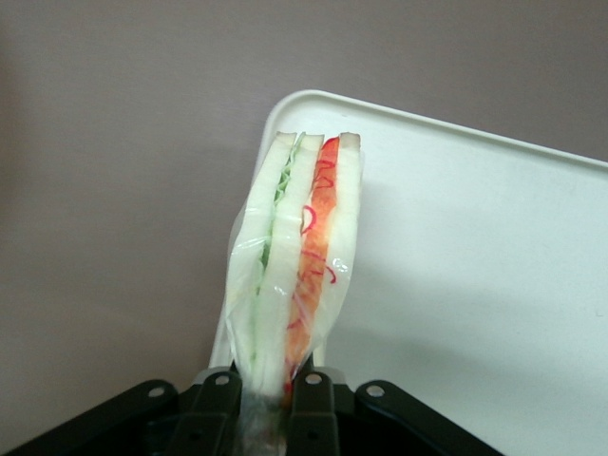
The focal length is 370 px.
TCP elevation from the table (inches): 5.1
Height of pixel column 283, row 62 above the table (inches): 0.0
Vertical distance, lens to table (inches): 11.3
